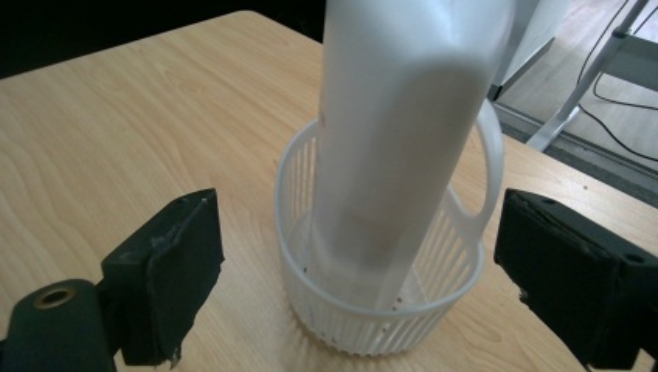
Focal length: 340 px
**Question:** Measure how far the basket at (x=365, y=326) and the spot at pixel (x=550, y=64) are from each other. I need it in mm. Digits only.
**Answer:** 2102

**Question:** how far apart the spot at pixel (x=599, y=287) and the spot at pixel (x=289, y=296)
I need it in mm. Digits only.
**Answer:** 171

**Question:** Estimate the camera's range to the basket at (x=365, y=326). I need it in mm. Digits only.
**Answer:** 160

**Question:** As seen in the photo, which lies farther from the camera: the spot at pixel (x=289, y=296) or the spot at pixel (x=599, y=287)?
**Answer:** spot at pixel (x=289, y=296)

**Question:** Which is further off, the spot at pixel (x=550, y=104) or the spot at pixel (x=550, y=64)?
**Answer:** spot at pixel (x=550, y=64)

**Question:** distance from camera to the spot at pixel (x=478, y=316), in mm? Digits only.
**Answer:** 229

**Question:** Which is nearer in depth, the spot at pixel (x=162, y=140) or the spot at pixel (x=488, y=303)?
**Answer:** spot at pixel (x=488, y=303)

